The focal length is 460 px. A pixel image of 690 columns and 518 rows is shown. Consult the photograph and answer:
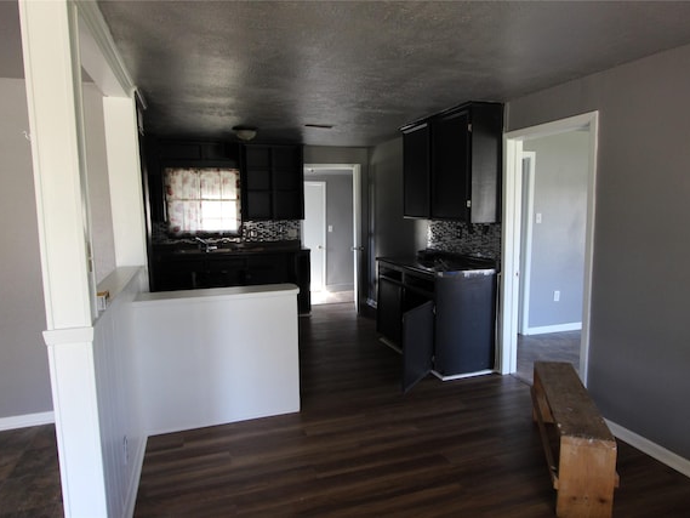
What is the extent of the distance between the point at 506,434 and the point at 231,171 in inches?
180

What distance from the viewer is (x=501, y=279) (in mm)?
3848

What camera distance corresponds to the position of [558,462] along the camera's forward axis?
7.82 feet

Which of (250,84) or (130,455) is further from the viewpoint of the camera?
(250,84)

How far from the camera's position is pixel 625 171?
272 centimetres

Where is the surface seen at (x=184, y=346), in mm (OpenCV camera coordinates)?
(-1025, 560, 3001)

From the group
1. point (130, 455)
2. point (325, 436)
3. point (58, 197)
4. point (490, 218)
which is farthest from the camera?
point (490, 218)

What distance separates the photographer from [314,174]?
24.6ft

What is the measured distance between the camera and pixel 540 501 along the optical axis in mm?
2277

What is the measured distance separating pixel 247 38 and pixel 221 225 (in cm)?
402

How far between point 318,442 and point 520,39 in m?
2.53

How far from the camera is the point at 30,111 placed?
1490mm

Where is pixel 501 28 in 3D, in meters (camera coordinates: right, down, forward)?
(0.72, -1.06, 2.12)

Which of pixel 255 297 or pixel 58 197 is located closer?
pixel 58 197

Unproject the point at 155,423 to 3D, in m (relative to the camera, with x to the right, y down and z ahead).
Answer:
(-1.21, 1.05, 2.99)

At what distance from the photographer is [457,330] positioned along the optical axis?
12.6 feet

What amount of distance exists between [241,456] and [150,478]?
0.49 m

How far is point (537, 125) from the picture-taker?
3.36m

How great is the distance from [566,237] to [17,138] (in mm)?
5031

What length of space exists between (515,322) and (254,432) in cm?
233

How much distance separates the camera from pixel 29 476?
104 inches

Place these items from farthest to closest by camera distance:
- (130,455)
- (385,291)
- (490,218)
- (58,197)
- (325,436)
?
(385,291)
(490,218)
(325,436)
(130,455)
(58,197)

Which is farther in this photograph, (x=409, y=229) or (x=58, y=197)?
(x=409, y=229)
